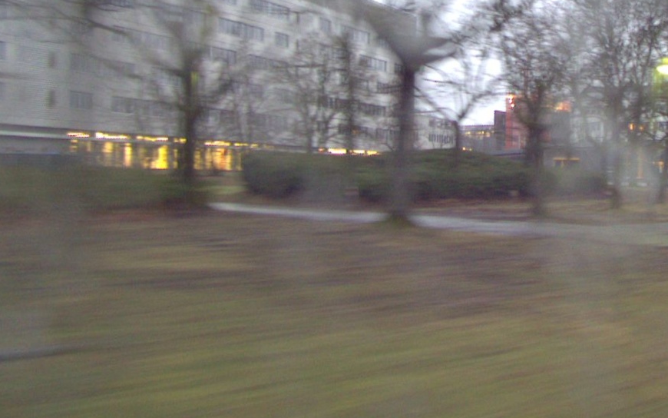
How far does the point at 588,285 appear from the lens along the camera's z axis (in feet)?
27.5

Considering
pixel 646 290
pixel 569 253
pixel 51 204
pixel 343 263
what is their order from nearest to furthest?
1. pixel 646 290
2. pixel 343 263
3. pixel 569 253
4. pixel 51 204

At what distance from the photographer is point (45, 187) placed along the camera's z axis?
1637cm

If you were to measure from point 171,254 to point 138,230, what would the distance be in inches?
160

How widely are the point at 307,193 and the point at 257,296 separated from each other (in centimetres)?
1744

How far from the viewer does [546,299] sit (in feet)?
24.6

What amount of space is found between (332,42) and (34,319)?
23977 millimetres

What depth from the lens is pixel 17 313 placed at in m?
6.85

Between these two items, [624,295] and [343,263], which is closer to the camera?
[624,295]

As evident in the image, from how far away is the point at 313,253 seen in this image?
36.9 feet

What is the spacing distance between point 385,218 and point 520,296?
7015mm

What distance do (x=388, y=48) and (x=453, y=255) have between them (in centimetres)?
457

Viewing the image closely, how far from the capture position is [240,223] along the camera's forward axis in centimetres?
1672

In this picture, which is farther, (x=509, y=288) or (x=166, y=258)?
(x=166, y=258)

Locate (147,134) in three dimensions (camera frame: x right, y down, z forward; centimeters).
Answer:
(-1284, -503, 5607)

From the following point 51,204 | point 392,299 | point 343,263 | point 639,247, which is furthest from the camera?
point 51,204

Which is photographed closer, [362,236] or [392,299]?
[392,299]

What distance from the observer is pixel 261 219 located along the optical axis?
1803 cm

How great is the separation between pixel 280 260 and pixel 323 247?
156 centimetres

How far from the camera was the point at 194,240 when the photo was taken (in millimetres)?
13106

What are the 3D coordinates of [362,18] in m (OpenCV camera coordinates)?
(0.53, -3.27, 13.59)

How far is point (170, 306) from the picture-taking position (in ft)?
23.5

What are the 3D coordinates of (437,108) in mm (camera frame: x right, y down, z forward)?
(4268, -3963, 30893)
